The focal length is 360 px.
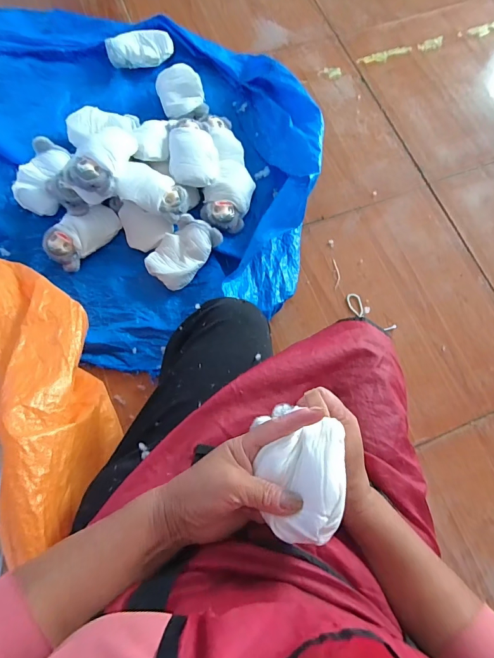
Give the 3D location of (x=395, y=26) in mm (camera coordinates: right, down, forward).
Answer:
(466, -951, 1141)

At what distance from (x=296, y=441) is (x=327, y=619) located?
0.416ft

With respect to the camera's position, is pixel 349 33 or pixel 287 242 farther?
pixel 349 33

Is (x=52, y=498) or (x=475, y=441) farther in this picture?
(x=475, y=441)

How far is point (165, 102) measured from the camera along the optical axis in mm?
992

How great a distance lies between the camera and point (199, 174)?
2.867 feet

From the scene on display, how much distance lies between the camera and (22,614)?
0.27 metres

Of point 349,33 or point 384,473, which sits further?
point 349,33

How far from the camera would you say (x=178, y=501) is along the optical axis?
308 mm

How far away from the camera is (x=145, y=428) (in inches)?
17.82

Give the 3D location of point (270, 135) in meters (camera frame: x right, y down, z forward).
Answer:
(0.063, -0.524, 0.984)

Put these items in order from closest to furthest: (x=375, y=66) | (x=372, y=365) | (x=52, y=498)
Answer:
(x=52, y=498) < (x=372, y=365) < (x=375, y=66)

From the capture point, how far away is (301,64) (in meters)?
1.10

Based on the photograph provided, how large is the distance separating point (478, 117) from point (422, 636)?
125.4 centimetres

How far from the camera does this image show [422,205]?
97.6 centimetres

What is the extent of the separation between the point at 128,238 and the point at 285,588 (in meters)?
0.82

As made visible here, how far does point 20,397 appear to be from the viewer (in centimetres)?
48.0

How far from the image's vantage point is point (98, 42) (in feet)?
3.55

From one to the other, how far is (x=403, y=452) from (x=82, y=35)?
1383 mm

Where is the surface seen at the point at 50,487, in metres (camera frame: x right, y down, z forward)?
(-0.239, 0.193, 0.442)

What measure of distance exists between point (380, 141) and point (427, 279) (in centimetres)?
43.2

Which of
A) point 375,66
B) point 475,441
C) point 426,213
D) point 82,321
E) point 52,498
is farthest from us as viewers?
point 375,66

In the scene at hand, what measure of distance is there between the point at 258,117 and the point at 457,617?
1.09m
